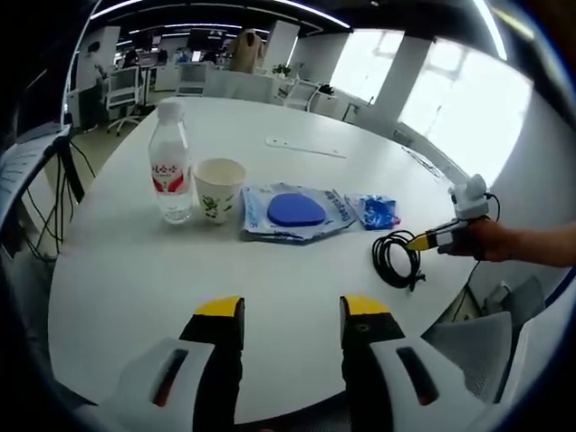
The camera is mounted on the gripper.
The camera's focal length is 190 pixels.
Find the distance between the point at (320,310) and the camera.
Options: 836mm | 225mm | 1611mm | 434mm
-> 225mm
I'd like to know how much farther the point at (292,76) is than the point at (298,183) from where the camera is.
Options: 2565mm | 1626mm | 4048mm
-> 2565mm
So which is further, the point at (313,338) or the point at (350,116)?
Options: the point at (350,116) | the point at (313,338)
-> the point at (350,116)
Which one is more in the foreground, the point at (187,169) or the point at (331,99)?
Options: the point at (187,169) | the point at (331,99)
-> the point at (187,169)
